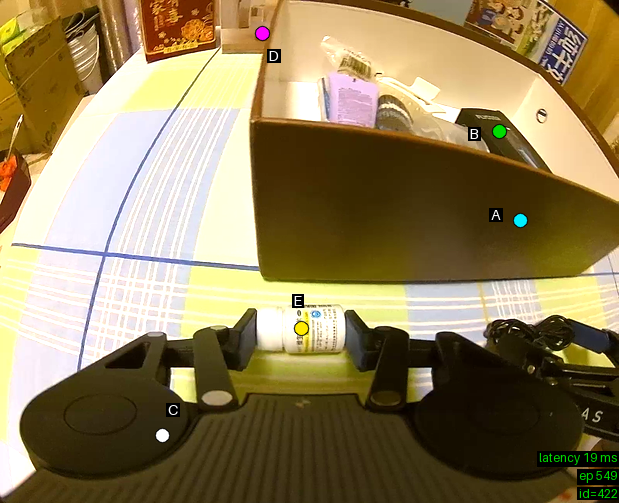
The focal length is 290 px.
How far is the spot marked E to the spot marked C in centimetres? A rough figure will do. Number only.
10
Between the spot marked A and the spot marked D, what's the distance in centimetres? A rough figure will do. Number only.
36
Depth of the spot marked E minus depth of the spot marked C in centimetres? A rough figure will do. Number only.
10
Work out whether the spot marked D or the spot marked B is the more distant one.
spot marked D
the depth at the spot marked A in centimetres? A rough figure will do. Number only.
12
